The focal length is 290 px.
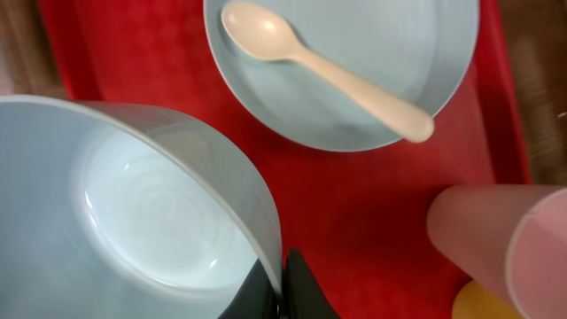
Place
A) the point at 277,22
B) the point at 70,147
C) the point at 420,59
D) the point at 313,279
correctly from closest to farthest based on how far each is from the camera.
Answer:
the point at 313,279 < the point at 70,147 < the point at 277,22 < the point at 420,59

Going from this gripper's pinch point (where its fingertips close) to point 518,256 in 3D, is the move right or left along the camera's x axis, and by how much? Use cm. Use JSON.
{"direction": "right", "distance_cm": 11.6}

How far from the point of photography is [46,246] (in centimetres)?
11.3

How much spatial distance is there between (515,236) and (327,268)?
4.78 inches

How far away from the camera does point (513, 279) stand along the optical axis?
139 mm

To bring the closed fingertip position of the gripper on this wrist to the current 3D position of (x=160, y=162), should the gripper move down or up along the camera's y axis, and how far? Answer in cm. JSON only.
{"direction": "up", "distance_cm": 3.3}

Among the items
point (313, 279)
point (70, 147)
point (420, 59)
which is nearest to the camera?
point (313, 279)

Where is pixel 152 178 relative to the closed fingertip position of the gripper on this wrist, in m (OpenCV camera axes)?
(-0.053, -0.026, 0.022)

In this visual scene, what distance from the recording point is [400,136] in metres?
0.198

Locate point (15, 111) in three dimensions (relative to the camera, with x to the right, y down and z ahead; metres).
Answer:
(-0.081, -0.015, 0.086)

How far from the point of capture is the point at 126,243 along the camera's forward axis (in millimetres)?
129

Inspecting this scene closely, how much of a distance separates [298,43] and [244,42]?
3.6 centimetres

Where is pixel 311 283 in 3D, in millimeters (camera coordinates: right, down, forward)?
(7, 29, 68)

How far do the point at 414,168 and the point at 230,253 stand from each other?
0.161 meters

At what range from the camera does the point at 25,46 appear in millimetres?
191

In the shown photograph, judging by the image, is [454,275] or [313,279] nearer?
[313,279]

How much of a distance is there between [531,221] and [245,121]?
17.3 cm

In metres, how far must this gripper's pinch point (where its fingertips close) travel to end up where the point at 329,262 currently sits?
0.135

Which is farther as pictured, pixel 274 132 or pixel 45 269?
pixel 274 132

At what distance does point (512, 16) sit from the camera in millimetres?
224

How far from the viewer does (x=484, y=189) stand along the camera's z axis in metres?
0.184

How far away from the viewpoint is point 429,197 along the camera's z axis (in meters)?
0.223

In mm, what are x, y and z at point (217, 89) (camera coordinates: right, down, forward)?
(-47, -50, 204)

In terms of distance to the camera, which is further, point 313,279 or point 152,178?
point 152,178

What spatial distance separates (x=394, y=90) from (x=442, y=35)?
0.055m

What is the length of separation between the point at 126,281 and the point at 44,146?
67mm

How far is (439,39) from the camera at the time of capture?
0.694 feet
